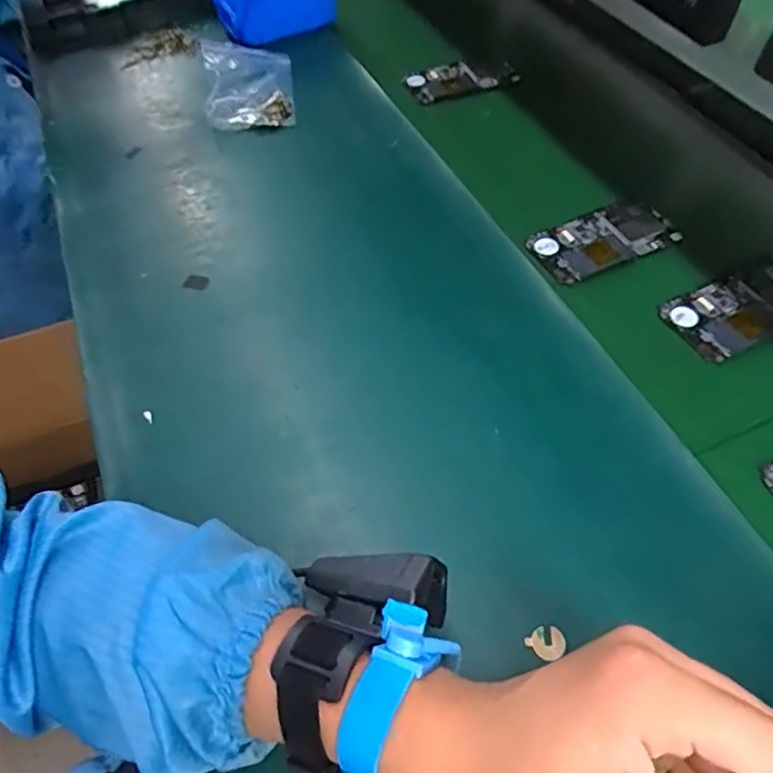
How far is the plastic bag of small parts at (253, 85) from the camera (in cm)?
67.1
